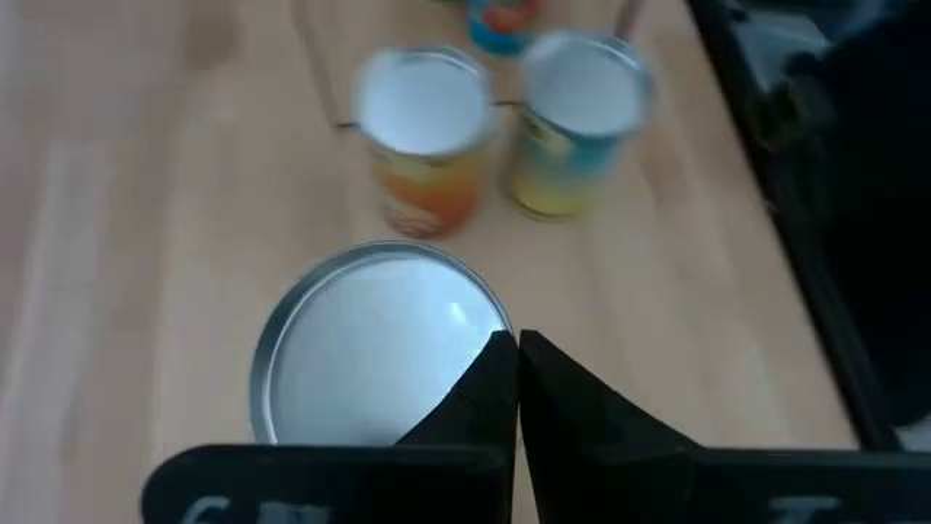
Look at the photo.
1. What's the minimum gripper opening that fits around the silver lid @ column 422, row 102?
approximately 0.067 m
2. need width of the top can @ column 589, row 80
approximately 0.067 m
